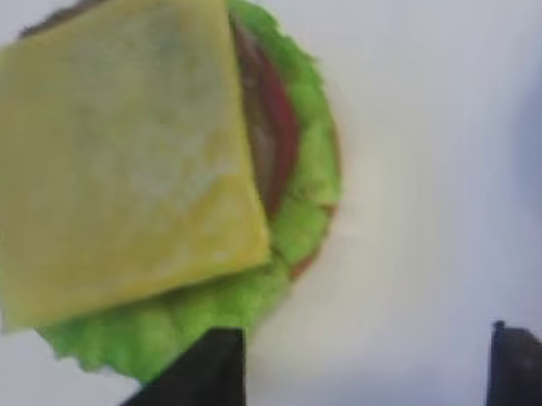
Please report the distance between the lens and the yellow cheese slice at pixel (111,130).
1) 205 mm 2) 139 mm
1
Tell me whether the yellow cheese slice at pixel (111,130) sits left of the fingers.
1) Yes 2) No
1
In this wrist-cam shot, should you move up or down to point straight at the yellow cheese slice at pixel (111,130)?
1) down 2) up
2
